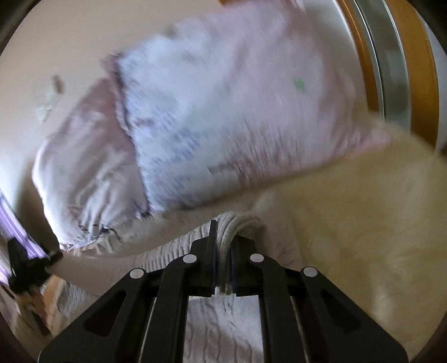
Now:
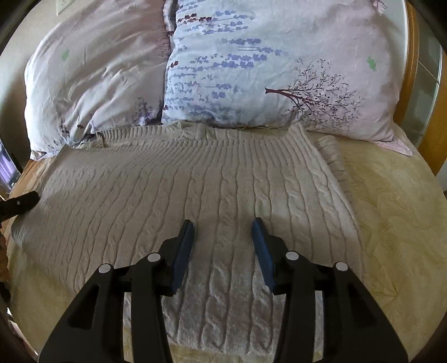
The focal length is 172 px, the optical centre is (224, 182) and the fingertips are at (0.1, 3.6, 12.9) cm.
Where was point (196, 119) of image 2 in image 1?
[172, 208]
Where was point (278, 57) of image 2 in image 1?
[207, 138]
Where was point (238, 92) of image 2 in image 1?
[191, 180]
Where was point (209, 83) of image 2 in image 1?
[169, 179]
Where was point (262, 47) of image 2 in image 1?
[193, 135]
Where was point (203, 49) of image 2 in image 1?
[155, 151]
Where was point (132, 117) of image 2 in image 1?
[129, 213]
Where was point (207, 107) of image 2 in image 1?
[175, 199]
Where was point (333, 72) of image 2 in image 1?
[259, 122]
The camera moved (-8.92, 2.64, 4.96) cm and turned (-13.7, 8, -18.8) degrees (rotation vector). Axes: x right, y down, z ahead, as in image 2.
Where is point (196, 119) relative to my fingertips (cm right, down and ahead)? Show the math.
In image 1: (172, 208)
Lens distortion: small
With the camera's turn undone = (172, 208) rotated by (13.7, -8, 18.8) degrees = (145, 144)
Disparity in x = 145 - 196 = -51 px
Pixels from centre = 145 - 224 = -79 px
Depth = (focal length * move right - pixels from centre * move ahead) / disparity = (172 * (-8.92) - (-79) * 4.96) / (-51) = (-1534.24 - (-391.84)) / (-51) = -1142.4 / (-51) = 22.4 cm
Right of the camera ~ -3.8 cm
Down from the camera ~ -8.7 cm
From the fingertips = (right, down, depth) - fingertips = (-3.8, -8.7, 22.4) - (0.1, 3.6, 12.9) = (-3.9, -12.3, 9.5) cm
Between the fingers? no
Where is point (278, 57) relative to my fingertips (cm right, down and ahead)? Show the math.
In image 1: (207, 138)
Lens distortion: too large to triangulate
Depth ~ 16.1 cm
Right of the camera ~ 6.6 cm
Down from the camera ~ -15.1 cm
From the fingertips = (right, down, depth) - fingertips = (6.6, -15.1, 16.1) - (0.1, 3.6, 12.9) = (6.5, -18.7, 3.2) cm
Between the fingers? no
